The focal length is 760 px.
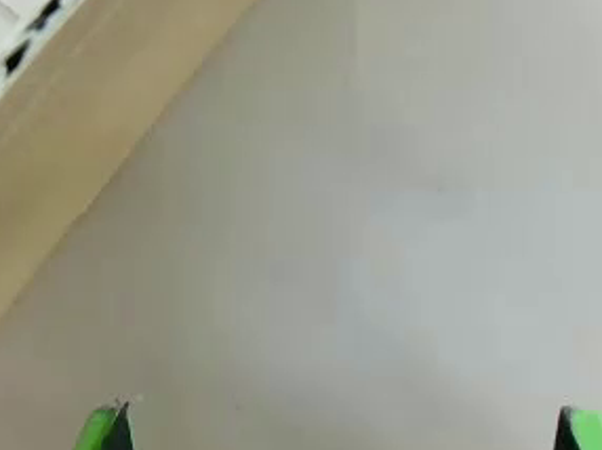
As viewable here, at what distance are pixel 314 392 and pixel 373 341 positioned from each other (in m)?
0.03

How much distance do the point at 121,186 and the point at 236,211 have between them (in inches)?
1.58

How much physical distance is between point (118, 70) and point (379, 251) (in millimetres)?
119

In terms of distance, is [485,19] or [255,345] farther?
[485,19]

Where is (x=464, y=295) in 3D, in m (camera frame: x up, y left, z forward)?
(-0.025, -0.056, 0.261)

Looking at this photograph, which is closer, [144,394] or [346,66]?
[144,394]

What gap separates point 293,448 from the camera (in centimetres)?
24.7

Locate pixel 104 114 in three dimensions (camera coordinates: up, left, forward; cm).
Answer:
(2.8, 5.1, 19.2)

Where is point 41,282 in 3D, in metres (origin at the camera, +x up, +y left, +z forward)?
(-0.019, 0.087, 0.245)

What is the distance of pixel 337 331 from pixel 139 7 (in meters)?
0.14

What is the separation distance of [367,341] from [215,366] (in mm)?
51

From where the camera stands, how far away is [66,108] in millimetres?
159

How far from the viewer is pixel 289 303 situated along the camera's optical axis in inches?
10.00

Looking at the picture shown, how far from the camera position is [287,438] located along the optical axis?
24.8cm

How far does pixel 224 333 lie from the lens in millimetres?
250

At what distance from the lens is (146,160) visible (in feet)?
0.84

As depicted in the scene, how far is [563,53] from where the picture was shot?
278 millimetres

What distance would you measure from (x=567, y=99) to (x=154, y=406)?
0.610 ft

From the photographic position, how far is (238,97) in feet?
0.86

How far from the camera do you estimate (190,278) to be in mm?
252
